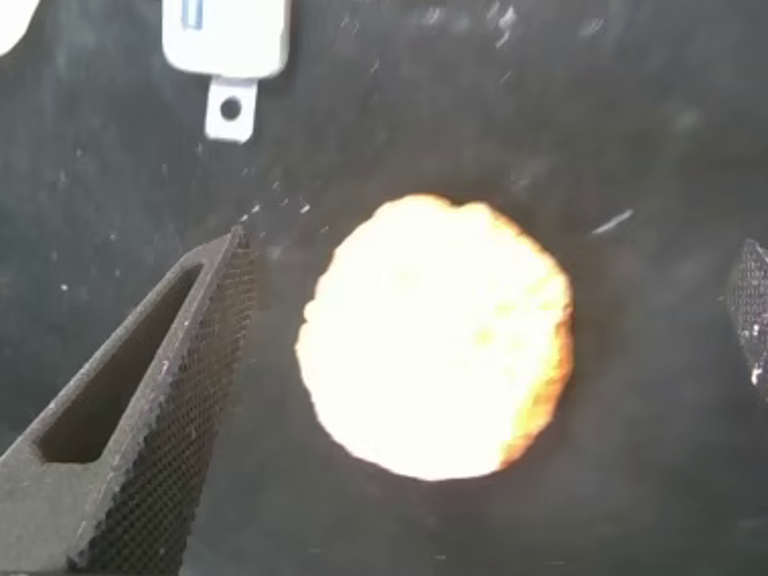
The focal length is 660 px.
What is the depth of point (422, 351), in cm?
17.2
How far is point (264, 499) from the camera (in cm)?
23.9
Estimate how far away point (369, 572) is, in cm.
23.7
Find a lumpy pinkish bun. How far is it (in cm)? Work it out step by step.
Location: (436, 335)
Edges: (381, 468), (495, 212)
Size in the image = sqrt((495 - 381)^2 + (468 - 212)^2) = 280 px
True size: about 7.9 cm
Distance = focal length * true size / size in the image = 660 * 7.9 / 280 = 18.6 cm
